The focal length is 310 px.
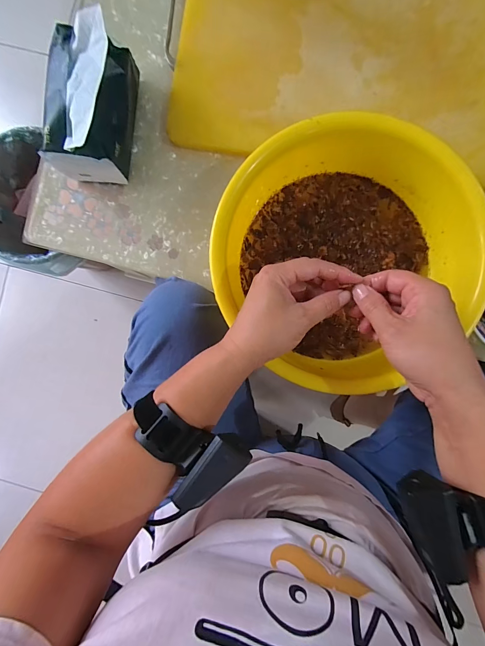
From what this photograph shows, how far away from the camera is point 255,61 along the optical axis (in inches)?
15.89

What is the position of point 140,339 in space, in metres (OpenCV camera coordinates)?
(-0.119, 0.020, 0.361)

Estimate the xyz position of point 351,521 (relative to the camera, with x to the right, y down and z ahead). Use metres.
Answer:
(0.103, 0.188, 0.291)

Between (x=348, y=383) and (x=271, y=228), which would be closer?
(x=348, y=383)

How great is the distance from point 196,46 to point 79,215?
0.27 meters

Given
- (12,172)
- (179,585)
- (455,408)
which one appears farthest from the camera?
(12,172)

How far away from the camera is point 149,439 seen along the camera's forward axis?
24.3cm

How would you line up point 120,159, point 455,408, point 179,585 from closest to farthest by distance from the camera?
point 179,585, point 455,408, point 120,159

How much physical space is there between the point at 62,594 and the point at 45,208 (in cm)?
43.6

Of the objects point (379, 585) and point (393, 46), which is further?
point (393, 46)

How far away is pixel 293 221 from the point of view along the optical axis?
0.39 m

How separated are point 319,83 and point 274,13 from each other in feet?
0.33

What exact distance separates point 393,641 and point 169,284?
354 mm

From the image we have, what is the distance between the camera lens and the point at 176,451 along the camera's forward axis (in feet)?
0.83

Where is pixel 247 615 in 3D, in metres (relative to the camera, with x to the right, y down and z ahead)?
(0.003, 0.167, 0.175)

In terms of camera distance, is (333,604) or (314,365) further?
(314,365)

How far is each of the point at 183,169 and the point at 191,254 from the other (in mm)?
116

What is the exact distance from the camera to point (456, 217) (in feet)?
1.08

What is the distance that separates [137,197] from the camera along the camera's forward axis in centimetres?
43.0

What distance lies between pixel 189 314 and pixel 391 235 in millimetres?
263

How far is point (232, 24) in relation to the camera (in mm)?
402

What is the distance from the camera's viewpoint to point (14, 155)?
62.3 centimetres

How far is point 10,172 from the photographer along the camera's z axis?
2.100 ft
